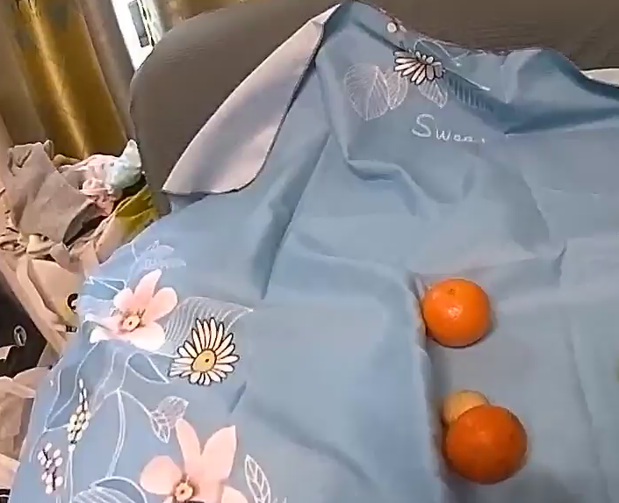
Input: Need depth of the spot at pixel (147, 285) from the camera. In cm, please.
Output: 48.2 cm
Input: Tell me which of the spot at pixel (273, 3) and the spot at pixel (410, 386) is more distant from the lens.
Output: the spot at pixel (273, 3)
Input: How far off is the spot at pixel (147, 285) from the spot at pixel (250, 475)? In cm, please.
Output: 23.7 cm
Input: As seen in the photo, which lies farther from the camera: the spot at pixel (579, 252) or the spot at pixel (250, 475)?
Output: the spot at pixel (579, 252)
